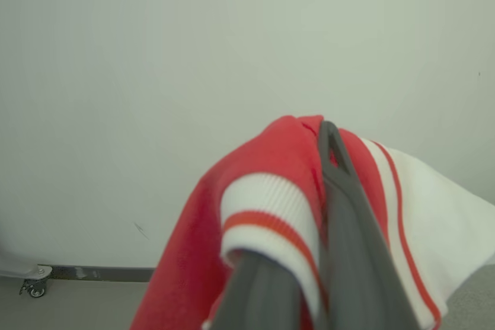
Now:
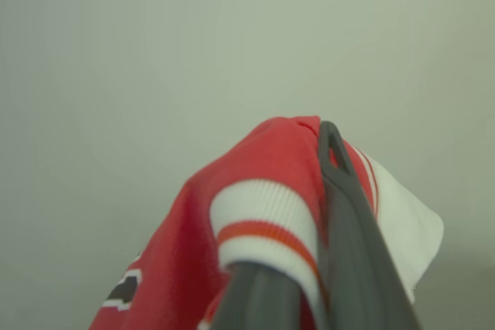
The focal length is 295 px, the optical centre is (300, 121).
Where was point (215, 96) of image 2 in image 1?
[375, 71]
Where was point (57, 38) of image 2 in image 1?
[260, 40]
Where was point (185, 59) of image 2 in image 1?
[350, 43]
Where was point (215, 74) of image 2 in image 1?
[374, 52]
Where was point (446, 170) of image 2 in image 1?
out of view
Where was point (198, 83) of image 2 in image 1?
[361, 62]
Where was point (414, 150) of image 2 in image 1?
out of view
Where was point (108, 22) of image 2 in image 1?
[294, 22]
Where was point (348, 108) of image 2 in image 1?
out of view
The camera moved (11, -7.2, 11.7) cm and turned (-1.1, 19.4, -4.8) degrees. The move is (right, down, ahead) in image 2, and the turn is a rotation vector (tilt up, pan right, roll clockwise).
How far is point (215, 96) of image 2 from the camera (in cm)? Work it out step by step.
Same point in image 1: (375, 71)
Lens distortion: small
Corrected for the turn = (375, 71) rotated by (1.1, -19.4, 4.8) degrees = (278, 69)
Parallax in x = 278 - 215 = 63 px
Pixels from centre = 278 - 300 = -22 px
Depth = (focal length · move right - pixels from centre · move ahead) / parallax = (295 · 11 - (-22) · 11.7) / 63 = (3245 - (-257.4)) / 63 = 3502.4 / 63 = 55.6 cm
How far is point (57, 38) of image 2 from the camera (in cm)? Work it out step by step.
Same point in image 1: (260, 40)
Lens distortion: too large to triangulate
Depth ≈ 46.3 cm
